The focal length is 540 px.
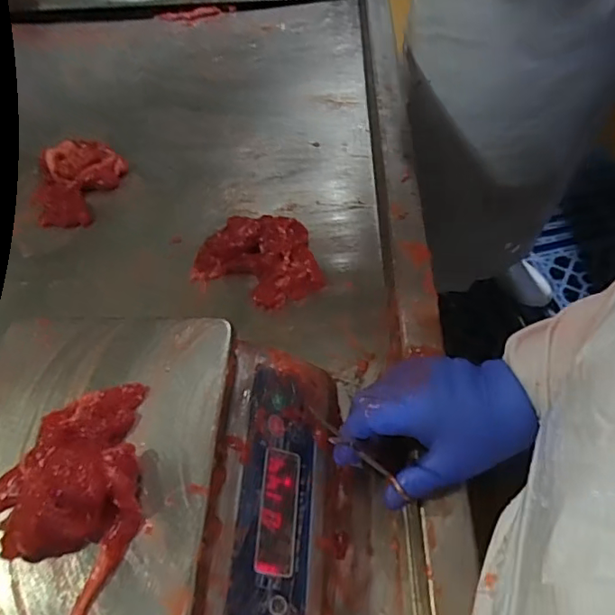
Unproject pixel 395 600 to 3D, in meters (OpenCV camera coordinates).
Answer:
(0.067, 0.224, 0.416)

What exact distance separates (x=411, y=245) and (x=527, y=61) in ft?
1.145

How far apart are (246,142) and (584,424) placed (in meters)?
0.603

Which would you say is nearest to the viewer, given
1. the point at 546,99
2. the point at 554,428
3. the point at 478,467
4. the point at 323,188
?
the point at 554,428

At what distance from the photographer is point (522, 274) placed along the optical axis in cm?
127.5

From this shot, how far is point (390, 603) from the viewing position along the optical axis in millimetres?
414

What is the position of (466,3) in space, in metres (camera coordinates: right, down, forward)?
(0.202, -0.385, 0.687)

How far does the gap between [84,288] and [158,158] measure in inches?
8.09

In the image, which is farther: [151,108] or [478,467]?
[151,108]

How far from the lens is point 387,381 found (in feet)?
1.410

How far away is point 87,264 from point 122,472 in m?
0.374

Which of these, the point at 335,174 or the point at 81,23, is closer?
the point at 335,174

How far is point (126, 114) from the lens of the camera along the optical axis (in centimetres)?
79.1

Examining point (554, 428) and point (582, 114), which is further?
point (582, 114)

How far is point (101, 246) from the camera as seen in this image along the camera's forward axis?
2.121 ft

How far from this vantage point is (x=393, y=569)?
429mm

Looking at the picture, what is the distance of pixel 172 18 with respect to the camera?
37.12 inches

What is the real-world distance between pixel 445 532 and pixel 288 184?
0.441 m

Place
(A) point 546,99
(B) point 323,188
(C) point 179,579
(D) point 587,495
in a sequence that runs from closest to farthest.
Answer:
1. (D) point 587,495
2. (C) point 179,579
3. (B) point 323,188
4. (A) point 546,99

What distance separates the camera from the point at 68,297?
0.638m

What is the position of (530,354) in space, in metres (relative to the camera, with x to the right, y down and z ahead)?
(0.174, 0.037, 0.422)

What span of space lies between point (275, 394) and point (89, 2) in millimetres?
916

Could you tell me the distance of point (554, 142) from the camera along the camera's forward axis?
2.731 ft
